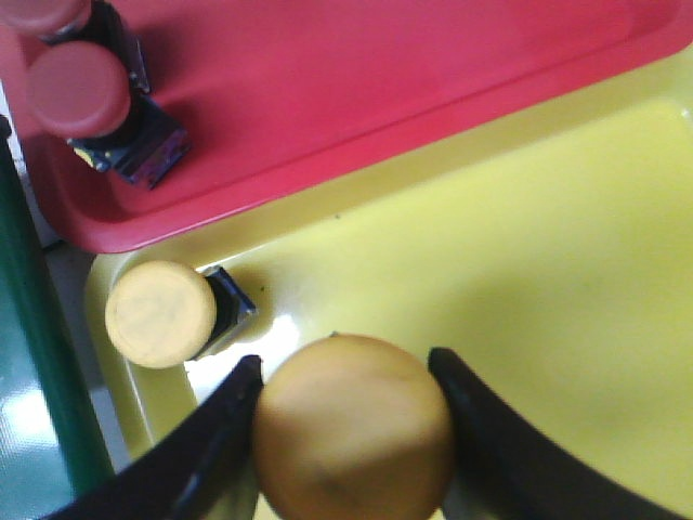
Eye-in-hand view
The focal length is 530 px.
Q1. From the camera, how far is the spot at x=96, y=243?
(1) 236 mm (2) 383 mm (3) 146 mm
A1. 1

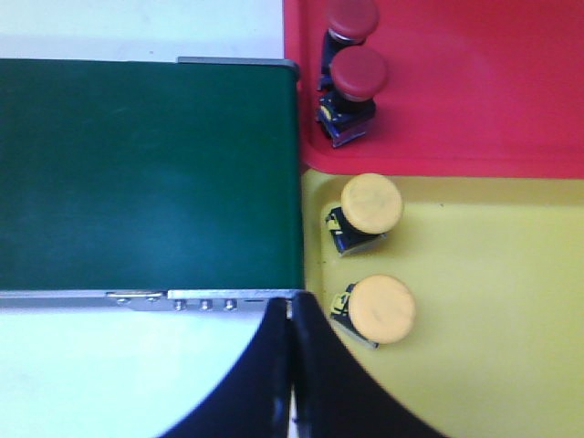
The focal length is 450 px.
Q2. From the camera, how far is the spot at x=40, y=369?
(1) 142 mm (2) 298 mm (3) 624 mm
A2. 2

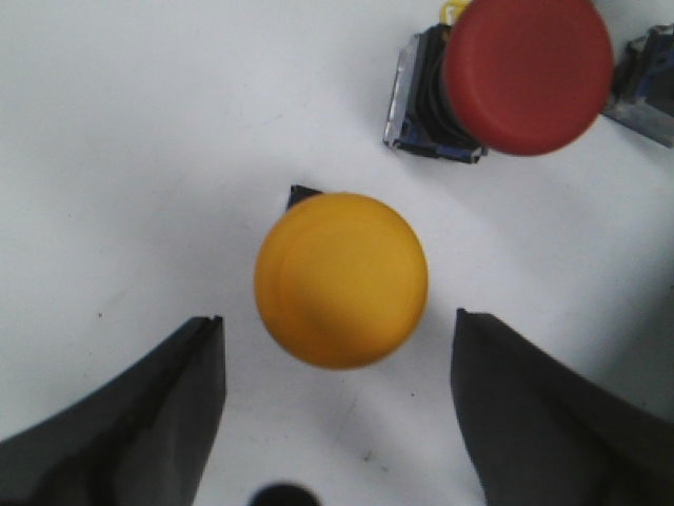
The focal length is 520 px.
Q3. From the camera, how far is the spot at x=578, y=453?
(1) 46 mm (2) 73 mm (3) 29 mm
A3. 2

